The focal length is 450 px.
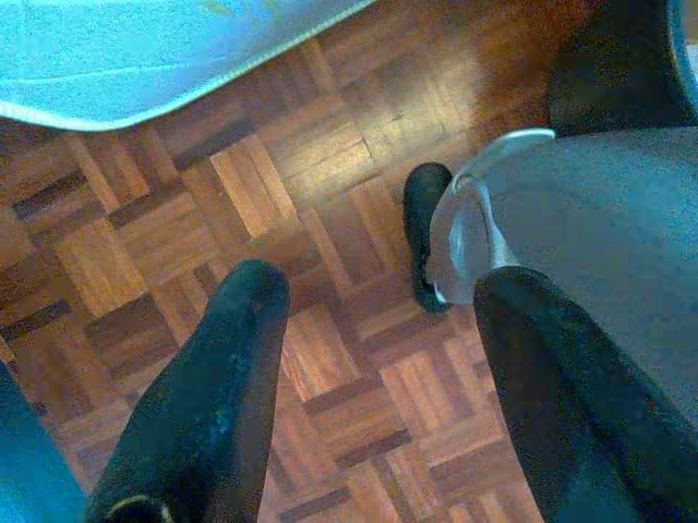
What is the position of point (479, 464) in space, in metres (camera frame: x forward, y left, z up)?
(0.663, -0.191, -0.306)

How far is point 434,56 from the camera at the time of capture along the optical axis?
0.557 meters

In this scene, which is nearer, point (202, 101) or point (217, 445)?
point (217, 445)

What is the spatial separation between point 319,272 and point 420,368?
0.202m

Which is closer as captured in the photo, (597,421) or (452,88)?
(597,421)

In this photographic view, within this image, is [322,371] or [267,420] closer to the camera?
[267,420]

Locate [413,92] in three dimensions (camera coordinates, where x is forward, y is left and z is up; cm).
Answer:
(56.8, -7.9, 21.8)

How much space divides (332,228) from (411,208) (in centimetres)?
11.4

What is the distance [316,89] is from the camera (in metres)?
0.580

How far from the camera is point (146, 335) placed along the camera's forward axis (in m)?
0.655

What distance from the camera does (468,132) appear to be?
1.876 ft

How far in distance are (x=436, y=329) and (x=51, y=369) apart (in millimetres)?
589

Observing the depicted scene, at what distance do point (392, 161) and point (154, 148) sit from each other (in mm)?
326

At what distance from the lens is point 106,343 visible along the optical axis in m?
0.662

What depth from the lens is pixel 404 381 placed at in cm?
64.9

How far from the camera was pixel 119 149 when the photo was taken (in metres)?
0.610

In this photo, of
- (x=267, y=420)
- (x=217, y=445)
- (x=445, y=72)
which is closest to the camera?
(x=217, y=445)

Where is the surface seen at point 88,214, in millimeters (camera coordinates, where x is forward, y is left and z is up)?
(632, 377, 68)

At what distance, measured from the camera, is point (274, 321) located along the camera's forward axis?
85 mm

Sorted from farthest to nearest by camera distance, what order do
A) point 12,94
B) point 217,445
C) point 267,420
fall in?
1. point 12,94
2. point 267,420
3. point 217,445

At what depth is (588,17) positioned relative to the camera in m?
0.541

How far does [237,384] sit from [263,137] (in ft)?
1.883

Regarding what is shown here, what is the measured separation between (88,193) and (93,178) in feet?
0.076
